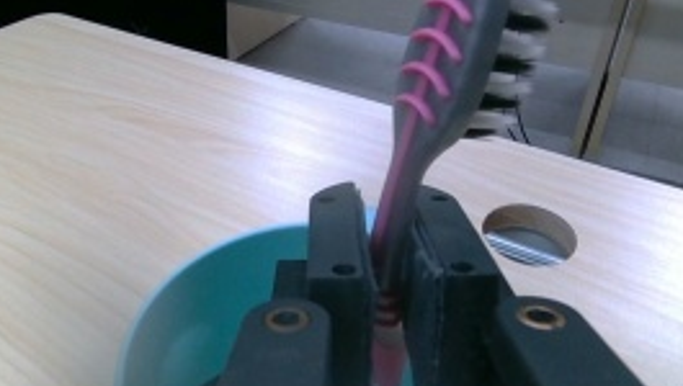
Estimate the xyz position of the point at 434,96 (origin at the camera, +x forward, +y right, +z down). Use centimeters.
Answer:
(8.5, 1.4, -1.5)

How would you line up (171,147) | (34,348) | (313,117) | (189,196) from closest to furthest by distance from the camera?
1. (34,348)
2. (189,196)
3. (171,147)
4. (313,117)

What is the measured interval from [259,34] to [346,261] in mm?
2131

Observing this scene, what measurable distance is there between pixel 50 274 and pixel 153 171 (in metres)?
0.098

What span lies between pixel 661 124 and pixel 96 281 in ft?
5.564

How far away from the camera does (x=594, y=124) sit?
4.672 feet

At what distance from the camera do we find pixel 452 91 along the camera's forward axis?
0.274 feet

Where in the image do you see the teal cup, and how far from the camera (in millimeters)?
[173, 340], 153 millimeters

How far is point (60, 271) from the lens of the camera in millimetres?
292

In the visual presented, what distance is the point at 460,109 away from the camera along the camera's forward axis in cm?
8.4

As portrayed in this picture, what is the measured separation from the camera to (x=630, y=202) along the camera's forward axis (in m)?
0.329

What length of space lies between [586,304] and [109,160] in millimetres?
302

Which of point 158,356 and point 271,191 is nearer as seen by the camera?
point 158,356

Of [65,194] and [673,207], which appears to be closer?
[673,207]

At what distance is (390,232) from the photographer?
3.71 inches

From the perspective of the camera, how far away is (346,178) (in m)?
0.353

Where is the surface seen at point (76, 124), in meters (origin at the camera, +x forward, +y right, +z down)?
(0.413, -0.198, -0.051)

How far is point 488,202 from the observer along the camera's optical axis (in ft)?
1.087
